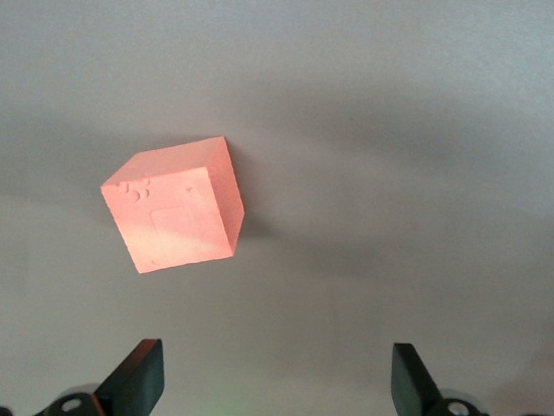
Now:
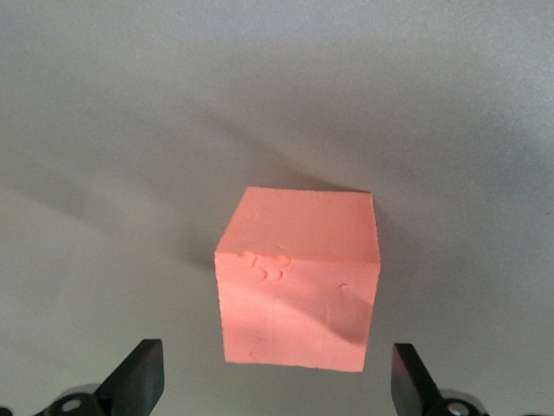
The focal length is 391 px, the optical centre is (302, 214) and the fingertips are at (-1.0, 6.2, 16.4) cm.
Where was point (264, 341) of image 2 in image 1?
[158, 249]
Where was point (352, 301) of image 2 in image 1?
[201, 200]
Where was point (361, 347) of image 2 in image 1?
[223, 234]
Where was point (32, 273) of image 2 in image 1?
[3, 266]
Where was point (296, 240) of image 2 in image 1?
[157, 169]
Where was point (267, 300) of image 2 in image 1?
[146, 215]
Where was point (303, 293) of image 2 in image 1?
[167, 203]
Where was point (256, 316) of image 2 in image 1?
[144, 230]
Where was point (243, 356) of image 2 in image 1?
[149, 265]
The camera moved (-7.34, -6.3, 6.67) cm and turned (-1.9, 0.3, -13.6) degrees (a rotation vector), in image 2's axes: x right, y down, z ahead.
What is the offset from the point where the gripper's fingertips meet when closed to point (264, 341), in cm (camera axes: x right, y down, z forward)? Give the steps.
Same point in image 1: (158, 249)
Lens distortion: small
Without the rotation = (158, 249) rotated by (1.9, -0.3, 13.6) degrees = (153, 201)
Shift in y = 201 - 341 = -140 px
Pixels from centre = 201 - 214 = -13 px
Depth = (focal length × move down - pixels from centre × move ahead) / shift = (391 × (-6.3) - (-13) × 6.67) / (-140) = (-2463.3 - (-86.71)) / (-140) = -2376.59 / (-140) = 17.0 cm
Right of the camera = (x - centre x) × depth / focal length = (264 - 302) × 17.0 / 391 = -1.7 cm
Down from the camera = (y - centre y) × depth / focal length = (341 - 214) × 17.0 / 391 = 5.5 cm
Offset = (right, down, depth) - fingertips = (-1.7, 5.5, 17.0) - (-1.0, 6.2, 16.4) = (-0.7, -0.7, 0.6) cm
Between the fingers? maybe
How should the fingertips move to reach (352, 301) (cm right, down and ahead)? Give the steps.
Same point in image 1: (201, 200)
Lens distortion: small
Without the rotation = (201, 200) rotated by (1.9, -0.3, 13.6) degrees = (206, 163)
Shift in x = 206 - 352 = -146 px
Pixels from centre = 206 - 302 = -96 px
Depth = (focal length × move right - pixels from centre × move ahead) / shift = (391 × (-7.34) - (-96) × 6.67) / (-146) = (-2869.94 - (-640.32)) / (-146) = -2229.62 / (-146) = 15.3 cm
Right of the camera = (x - centre x) × depth / focal length = (352 - 302) × 15.3 / 391 = 2.0 cm
Down from the camera = (y - centre y) × depth / focal length = (301 - 214) × 15.3 / 391 = 3.4 cm
Offset = (right, down, depth) - fingertips = (2.0, 3.4, 15.3) - (-1.0, 6.2, 16.4) = (3.0, -2.8, -1.1) cm
Between the fingers? no
